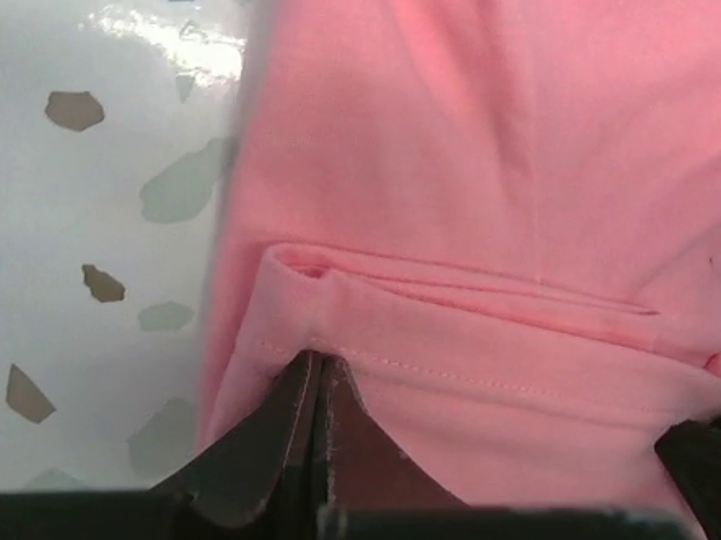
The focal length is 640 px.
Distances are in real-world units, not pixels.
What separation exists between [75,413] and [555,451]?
0.127 metres

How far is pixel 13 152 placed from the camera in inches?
4.68

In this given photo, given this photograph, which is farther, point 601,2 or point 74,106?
point 601,2

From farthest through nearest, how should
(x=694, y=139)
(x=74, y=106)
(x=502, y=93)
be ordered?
(x=694, y=139) → (x=502, y=93) → (x=74, y=106)

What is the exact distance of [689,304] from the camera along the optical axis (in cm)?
18.8

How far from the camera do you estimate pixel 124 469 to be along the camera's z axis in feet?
0.467

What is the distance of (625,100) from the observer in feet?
0.532

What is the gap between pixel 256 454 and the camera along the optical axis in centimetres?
8.8

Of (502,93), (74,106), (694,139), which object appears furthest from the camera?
(694,139)

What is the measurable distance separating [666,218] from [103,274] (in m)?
0.147

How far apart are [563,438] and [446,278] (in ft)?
0.208

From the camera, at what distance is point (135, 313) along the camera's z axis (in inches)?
5.31

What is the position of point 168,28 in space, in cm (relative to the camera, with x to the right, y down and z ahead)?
(-3.8, -4.8, 12.4)

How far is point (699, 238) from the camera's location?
0.183m

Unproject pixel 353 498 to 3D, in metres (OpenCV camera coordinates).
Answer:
(-0.001, 0.026, 0.073)

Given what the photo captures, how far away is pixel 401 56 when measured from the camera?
138 millimetres

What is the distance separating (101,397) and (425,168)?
0.088 meters

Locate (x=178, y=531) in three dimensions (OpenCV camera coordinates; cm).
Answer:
(-1.1, 1.5, 3.7)

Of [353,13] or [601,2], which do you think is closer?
[353,13]

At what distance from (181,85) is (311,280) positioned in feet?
0.161

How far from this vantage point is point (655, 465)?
0.198 m

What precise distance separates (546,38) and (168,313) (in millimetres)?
107

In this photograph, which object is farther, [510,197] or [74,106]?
[510,197]
